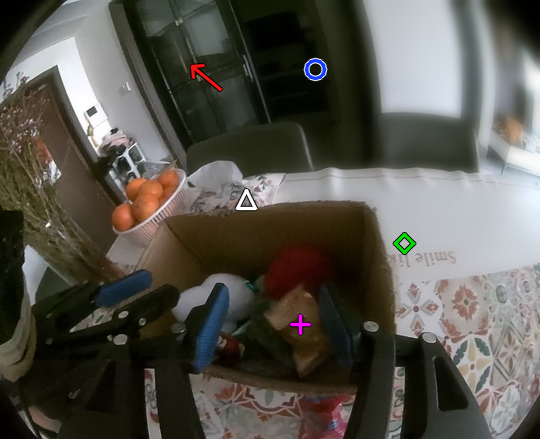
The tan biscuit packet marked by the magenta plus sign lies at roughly 15.8 centimeters from the camera.
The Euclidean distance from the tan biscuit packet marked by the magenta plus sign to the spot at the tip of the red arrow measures 159.4 centimeters.
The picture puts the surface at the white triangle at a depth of 37.9 centimeters.
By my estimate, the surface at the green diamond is 29.0 centimeters from the camera.
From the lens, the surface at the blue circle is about 103.6 centimeters away.
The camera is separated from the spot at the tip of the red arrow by 100.6 centimeters.
